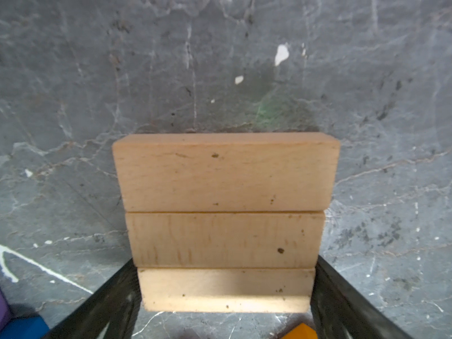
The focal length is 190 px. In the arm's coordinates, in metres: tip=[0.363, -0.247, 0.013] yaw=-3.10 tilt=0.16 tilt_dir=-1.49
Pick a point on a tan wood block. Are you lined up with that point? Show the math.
Tan wood block: at (262, 240)
Going straight down, the gripper lands at: (222, 270)
Offset right in the picture ~ 0.015 m
Offset up in the picture ~ 0.026 m
Picture right, in the arm's axes = (cos(yaw), sin(yaw)) = (cos(-3.10), sin(-3.10)) = (-0.999, -0.042)
Picture up, in the arm's axes = (-sin(yaw), cos(yaw)) = (0.042, -0.999)
Move = offset right * picture right + offset up * picture up = 0.015 * (-0.999, -0.042) + 0.026 * (0.042, -0.999) = (-0.014, -0.027) m
Target = tip + move = (0.363, -0.247) + (-0.014, -0.027) = (0.349, -0.274) m
Length of the move = sqrt((-0.014)**2 + (-0.027)**2) = 0.030 m
Lined up (within 0.02 m)? 0.030 >= 0.02, so no
